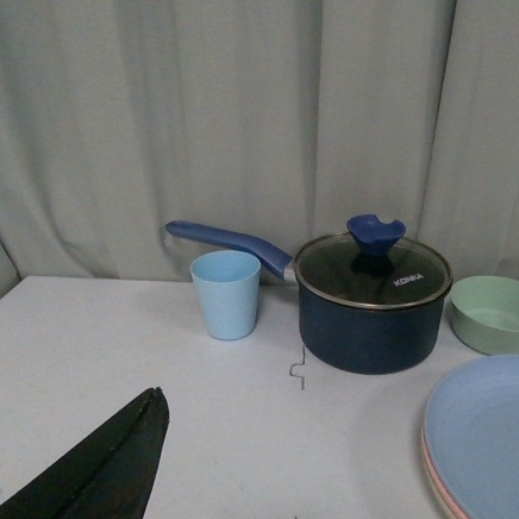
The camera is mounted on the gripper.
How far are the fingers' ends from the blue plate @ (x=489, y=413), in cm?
38
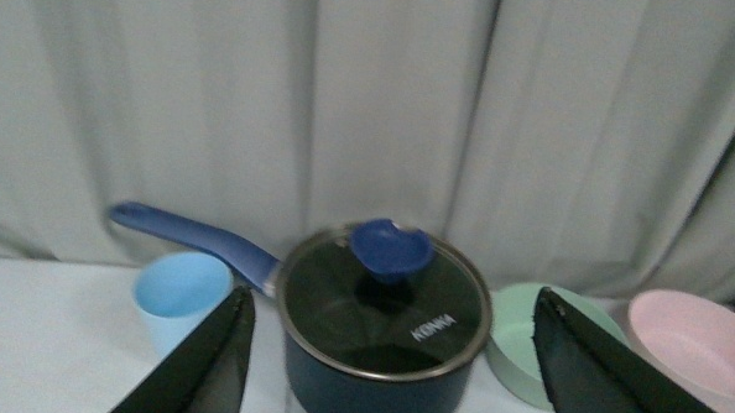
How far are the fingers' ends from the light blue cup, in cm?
36
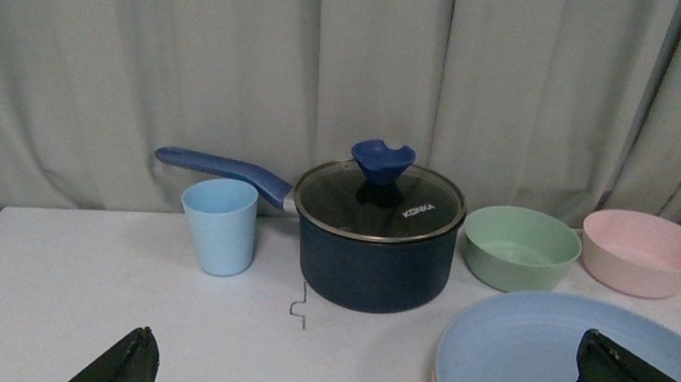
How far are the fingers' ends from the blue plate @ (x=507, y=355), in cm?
38
